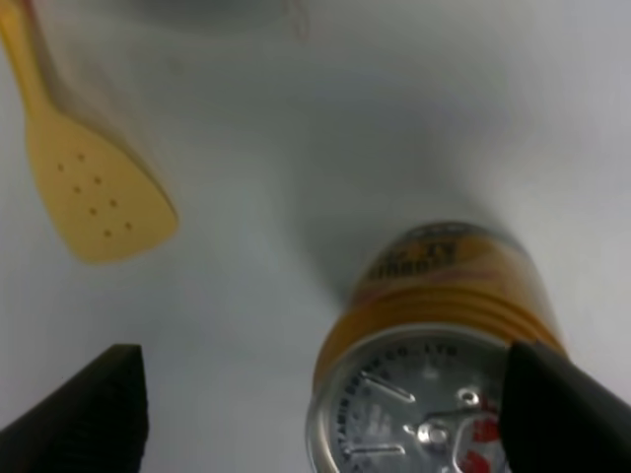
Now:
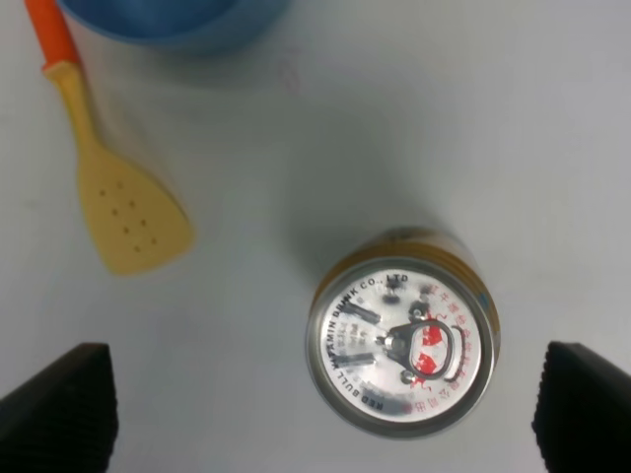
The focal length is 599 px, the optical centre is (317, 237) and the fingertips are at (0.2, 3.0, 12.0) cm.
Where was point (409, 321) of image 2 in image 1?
[455, 406]
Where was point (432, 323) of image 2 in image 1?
[488, 415]
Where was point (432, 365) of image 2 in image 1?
[484, 468]
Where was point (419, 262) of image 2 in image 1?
[472, 333]
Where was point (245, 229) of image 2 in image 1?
[240, 215]
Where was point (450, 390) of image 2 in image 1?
out of view
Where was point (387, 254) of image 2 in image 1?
[428, 319]
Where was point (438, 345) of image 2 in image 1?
[494, 444]
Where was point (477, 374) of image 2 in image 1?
out of view
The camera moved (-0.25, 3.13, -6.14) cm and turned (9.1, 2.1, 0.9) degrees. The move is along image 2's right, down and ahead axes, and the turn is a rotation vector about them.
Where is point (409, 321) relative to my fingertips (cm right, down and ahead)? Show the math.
Match in image 1: (455, 406)
Lens distortion: small
With the camera's turn undone = (455, 406) rotated by (-9.1, -2.1, -0.9) degrees = (443, 510)
Shift in y = 510 − 321 = 189 px
Pixels from centre = 510 − 237 = 273 px
Depth = (focal length × move down − pixels from centre × move ahead) / shift = (599 × 3.13 − 273 × (-6.14)) / 189 = (1874.87 − (-1676.22)) / 189 = 3551.09 / 189 = 18.8 cm
Right of the camera = (x − centre x) × depth / focal length = (409 − 317) × 18.8 / 599 = 2.9 cm
Down from the camera = (y − centre y) × depth / focal length = (321 − 237) × 18.8 / 599 = 2.6 cm
Offset = (right, down, depth) − fingertips = (2.9, 2.6, 18.8) − (0.2, 3.0, 12.0) = (2.7, -0.4, 6.8) cm
Between the fingers? no
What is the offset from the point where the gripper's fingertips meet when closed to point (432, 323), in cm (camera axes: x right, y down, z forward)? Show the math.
Match in image 1: (488, 415)
Lens distortion: small
With the camera's turn undone = (488, 415) rotated by (-9.1, -2.1, -0.9) degrees = (478, 519)
Shift in y = 519 − 323 = 196 px
Pixels from centre = 519 − 237 = 282 px
Depth = (focal length × move down − pixels from centre × move ahead) / shift = (599 × 3.13 − 282 × (-6.14)) / 196 = (1874.87 − (-1731.48)) / 196 = 3606.35 / 196 = 18.4 cm
Right of the camera = (x − centre x) × depth / focal length = (432 − 317) × 18.4 / 599 = 3.5 cm
Down from the camera = (y − centre y) × depth / focal length = (323 − 237) × 18.4 / 599 = 2.6 cm
Offset = (right, down, depth) − fingertips = (3.5, 2.6, 18.4) − (0.2, 3.0, 12.0) = (3.3, -0.4, 6.4) cm
Between the fingers? no
